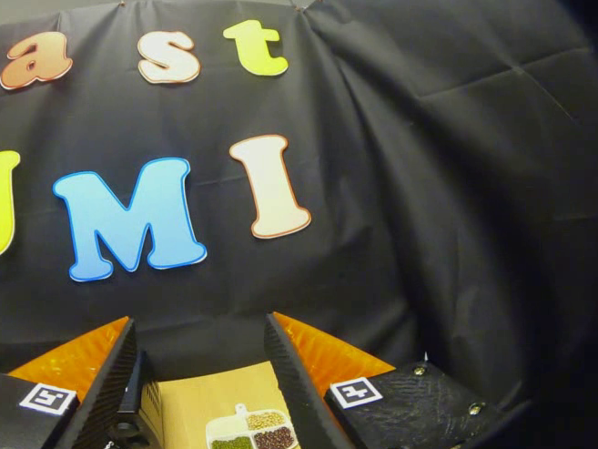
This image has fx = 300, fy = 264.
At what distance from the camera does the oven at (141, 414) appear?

Approximately 11.7 in.

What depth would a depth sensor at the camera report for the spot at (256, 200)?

The camera is 28.9 in from the spot at (256, 200).

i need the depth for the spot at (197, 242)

I'd estimate 25.9 in.

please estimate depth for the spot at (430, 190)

I'd say 29.2 in.

